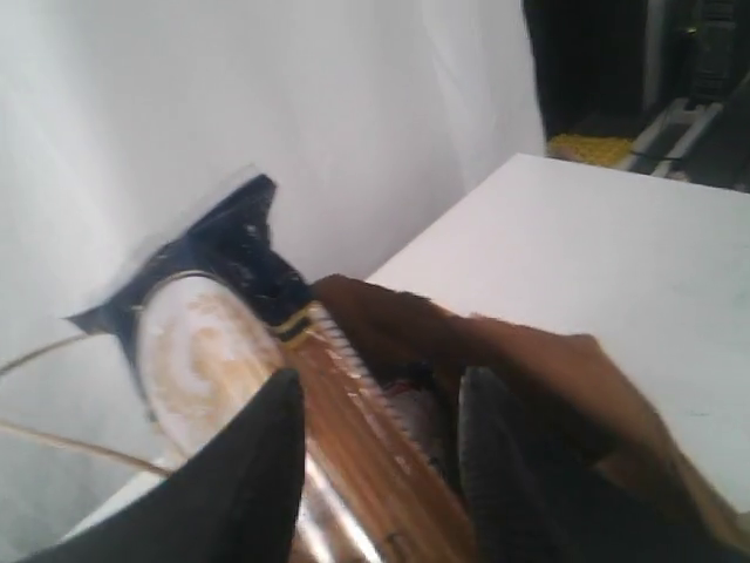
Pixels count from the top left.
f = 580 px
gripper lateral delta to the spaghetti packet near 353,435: 0.8 centimetres to the left
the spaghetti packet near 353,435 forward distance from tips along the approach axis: 4.6 centimetres
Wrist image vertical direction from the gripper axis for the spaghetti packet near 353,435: down
